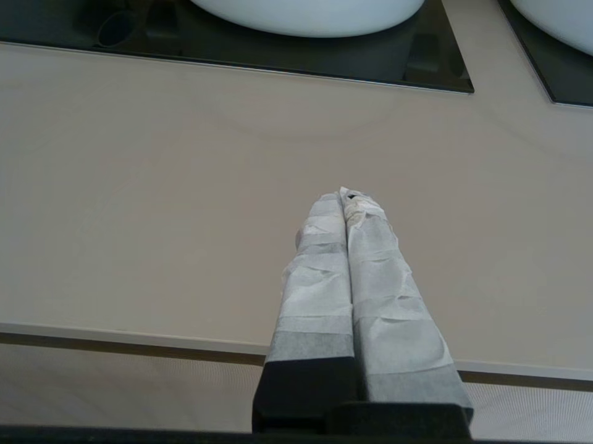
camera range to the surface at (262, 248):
28 centimetres.
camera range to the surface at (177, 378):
24 centimetres.
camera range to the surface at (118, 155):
32 centimetres.
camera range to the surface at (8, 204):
29 centimetres.
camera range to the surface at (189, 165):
32 centimetres.
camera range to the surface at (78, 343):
23 centimetres.
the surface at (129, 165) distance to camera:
31 centimetres.
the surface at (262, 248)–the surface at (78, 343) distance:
12 centimetres.
